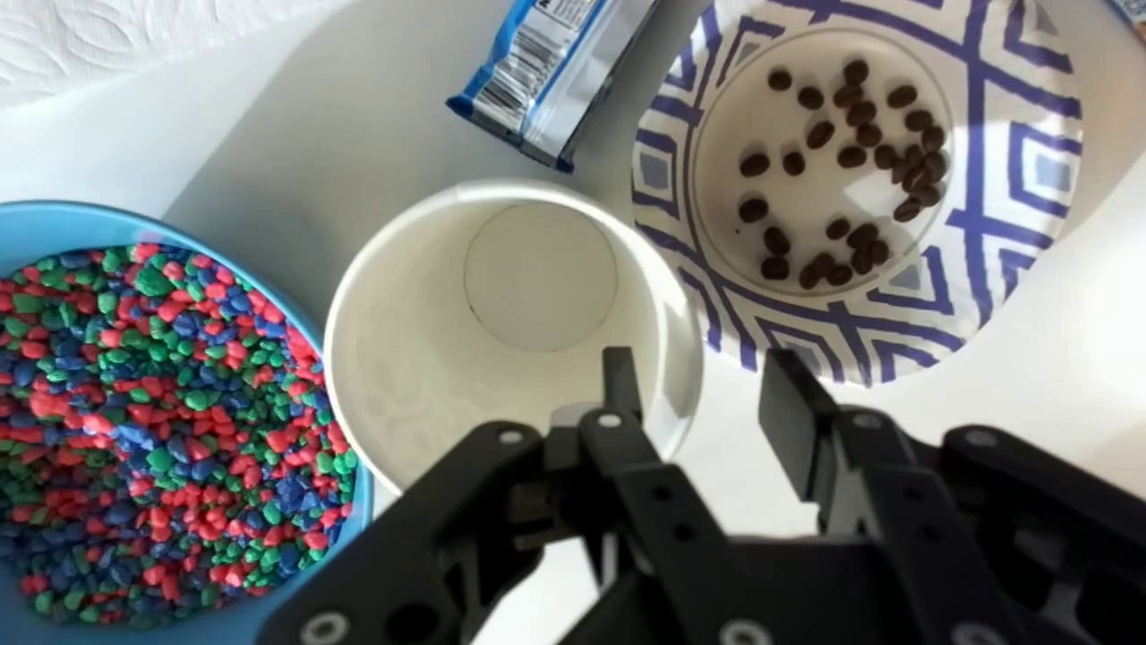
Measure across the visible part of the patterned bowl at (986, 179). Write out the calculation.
Actual size ≈ 14.7 cm
Edges: (632, 193), (1073, 193)
Size in the image = 1073 − 632 = 441 px
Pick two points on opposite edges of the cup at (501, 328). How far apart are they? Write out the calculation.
Actual size ≈ 8.5 cm
Edges: (324, 351), (688, 305)
Size in the image = √((688 − 324)² + (351 − 305)²) = 367 px
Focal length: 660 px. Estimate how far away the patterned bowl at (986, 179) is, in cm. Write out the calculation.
Depth = focal length × actual size ÷ size in the image = 660 × 14.7 ÷ 441 = 22.0 cm
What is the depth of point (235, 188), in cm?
25.3
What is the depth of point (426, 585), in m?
0.09
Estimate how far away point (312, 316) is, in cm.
26.6
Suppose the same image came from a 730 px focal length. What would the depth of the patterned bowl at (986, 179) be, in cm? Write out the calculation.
Depth = focal length × actual size ÷ size in the image = 730 × 14.7 ÷ 441 = 24.3 cm
